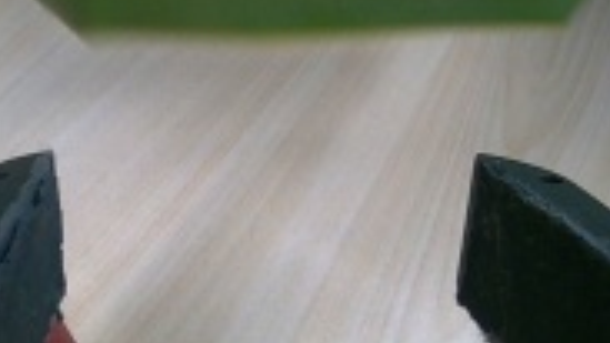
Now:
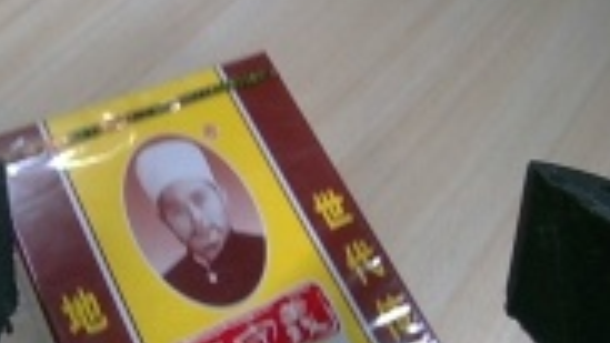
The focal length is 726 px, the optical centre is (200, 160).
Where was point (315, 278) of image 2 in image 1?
out of view
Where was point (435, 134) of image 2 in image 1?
[205, 296]
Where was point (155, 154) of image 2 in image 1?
out of view
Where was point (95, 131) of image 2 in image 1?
out of view
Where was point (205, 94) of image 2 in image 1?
out of view
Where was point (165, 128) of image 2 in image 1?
out of view
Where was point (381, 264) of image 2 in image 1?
out of view
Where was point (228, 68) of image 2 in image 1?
out of view
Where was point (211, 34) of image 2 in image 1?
out of view
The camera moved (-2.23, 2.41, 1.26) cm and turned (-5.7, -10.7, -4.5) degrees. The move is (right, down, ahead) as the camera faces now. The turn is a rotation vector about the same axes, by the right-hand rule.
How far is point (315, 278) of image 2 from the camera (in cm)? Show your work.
Match in image 1: out of view, so can't triangulate
Depth ≈ 12.5 cm
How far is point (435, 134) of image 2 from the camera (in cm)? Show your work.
Match in image 1: (205, 296)
Lens distortion: small
Corrected for the turn = (205, 296) rotated by (5.7, 10.7, 4.5) degrees = (333, 229)
Disparity in x = 333 − 435 = -102 px
Pixels from centre = 333 − 200 = 133 px
Depth = (focal length × move right − pixels from centre × move ahead) / disparity = (726 × (-2.23) − 133 × 1.26) / (-102) = (-1618.98 − 167.58) / (-102) = -1786.56 / (-102) = 17.5 cm
